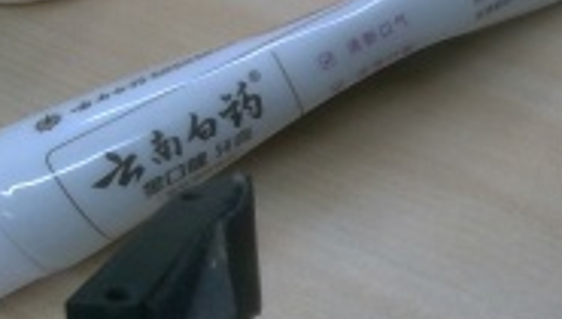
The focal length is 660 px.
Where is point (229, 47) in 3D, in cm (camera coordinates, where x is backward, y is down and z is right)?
(-13.5, -2.2, -0.9)

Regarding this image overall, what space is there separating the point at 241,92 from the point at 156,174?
0.87 inches

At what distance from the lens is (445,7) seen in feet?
0.435

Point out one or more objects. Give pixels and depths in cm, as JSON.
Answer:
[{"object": "toothpaste tube", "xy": [277, 80], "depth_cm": 13.0}]

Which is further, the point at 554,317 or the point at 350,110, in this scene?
the point at 350,110

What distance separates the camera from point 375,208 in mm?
141

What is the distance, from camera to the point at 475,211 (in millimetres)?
136

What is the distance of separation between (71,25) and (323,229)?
3.66 inches

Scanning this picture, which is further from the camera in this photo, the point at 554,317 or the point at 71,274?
the point at 71,274

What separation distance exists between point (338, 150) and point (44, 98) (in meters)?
0.075

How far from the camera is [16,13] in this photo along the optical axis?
0.638 ft

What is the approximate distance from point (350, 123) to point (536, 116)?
4.3 cm

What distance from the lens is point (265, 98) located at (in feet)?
0.430

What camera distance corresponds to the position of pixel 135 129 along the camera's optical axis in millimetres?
128

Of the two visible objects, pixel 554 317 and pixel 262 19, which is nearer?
pixel 554 317

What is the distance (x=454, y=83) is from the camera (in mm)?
154

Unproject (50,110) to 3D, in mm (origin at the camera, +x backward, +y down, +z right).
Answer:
(-135, -9, -42)

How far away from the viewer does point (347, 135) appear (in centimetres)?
15.2
